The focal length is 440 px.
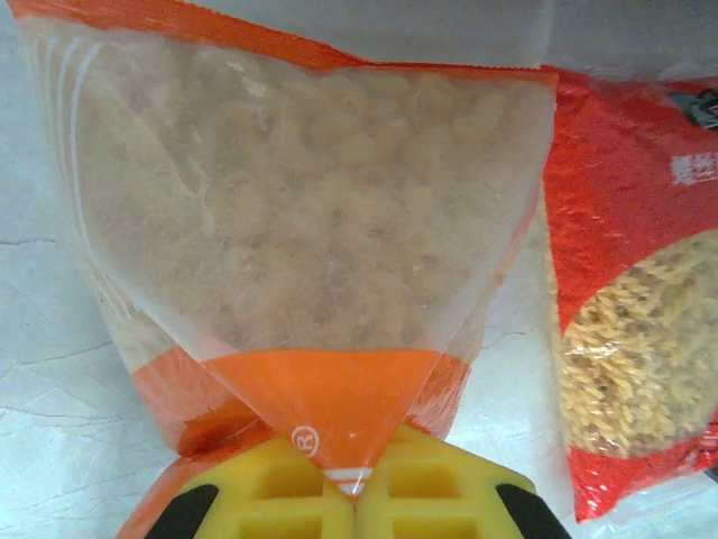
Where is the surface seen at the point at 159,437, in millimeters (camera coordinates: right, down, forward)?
(-89, 77, 202)

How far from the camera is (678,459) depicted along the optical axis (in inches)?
8.63

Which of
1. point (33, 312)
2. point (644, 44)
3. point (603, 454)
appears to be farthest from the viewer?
point (644, 44)

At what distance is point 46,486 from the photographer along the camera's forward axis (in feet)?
0.636

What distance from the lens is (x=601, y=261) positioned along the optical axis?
0.665 ft

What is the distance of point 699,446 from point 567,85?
0.639ft

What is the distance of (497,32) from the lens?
22.9 cm

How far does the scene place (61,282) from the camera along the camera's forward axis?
193 mm

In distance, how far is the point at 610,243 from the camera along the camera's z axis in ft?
0.655

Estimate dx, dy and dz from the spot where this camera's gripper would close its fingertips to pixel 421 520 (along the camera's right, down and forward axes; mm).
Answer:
(8, -3, -36)

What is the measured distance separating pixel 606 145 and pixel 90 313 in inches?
9.56

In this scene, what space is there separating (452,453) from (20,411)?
0.668 feet

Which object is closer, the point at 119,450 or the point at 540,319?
the point at 119,450

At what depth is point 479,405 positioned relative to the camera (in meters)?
0.233

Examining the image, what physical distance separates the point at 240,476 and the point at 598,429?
210 millimetres

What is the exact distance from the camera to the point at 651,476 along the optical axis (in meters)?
0.219

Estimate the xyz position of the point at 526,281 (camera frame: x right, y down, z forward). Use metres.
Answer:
(0.093, 0.005, 0.236)

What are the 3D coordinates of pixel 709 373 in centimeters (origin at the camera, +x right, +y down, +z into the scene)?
(17.5, 5.0, 21.3)

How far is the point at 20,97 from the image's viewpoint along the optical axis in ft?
0.616

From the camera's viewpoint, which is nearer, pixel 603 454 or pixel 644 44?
pixel 603 454

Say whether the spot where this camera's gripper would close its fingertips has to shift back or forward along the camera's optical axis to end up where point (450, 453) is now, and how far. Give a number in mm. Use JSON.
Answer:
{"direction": "back", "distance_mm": 21}

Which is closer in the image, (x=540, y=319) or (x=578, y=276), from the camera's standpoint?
(x=578, y=276)

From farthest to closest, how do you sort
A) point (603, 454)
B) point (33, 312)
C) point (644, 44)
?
point (644, 44) > point (603, 454) > point (33, 312)

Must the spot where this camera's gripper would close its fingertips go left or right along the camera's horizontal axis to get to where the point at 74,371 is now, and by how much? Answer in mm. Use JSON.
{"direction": "left", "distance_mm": 125}

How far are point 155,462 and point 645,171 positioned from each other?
0.259 metres

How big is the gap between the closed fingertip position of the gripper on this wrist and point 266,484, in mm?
28

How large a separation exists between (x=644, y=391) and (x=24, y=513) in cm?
28.6
